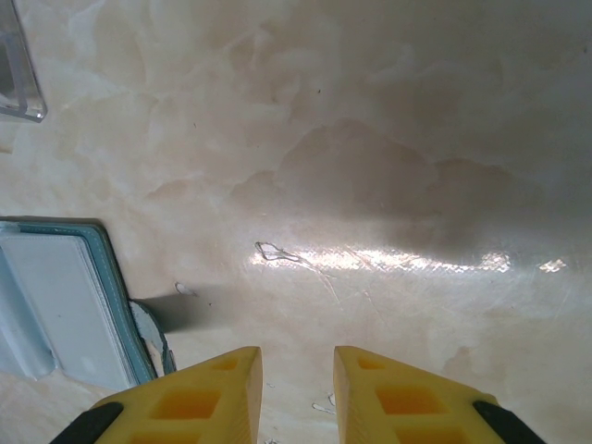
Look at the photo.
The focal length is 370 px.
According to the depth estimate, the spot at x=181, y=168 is 13.6 centimeters from the camera.
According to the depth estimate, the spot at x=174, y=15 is 11.3 centimeters from the camera.
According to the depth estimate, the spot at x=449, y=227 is 10.8 centimeters from the camera.
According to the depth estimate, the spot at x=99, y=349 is 19.3 centimeters from the camera.
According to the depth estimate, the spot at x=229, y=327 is 16.1 centimeters from the camera.
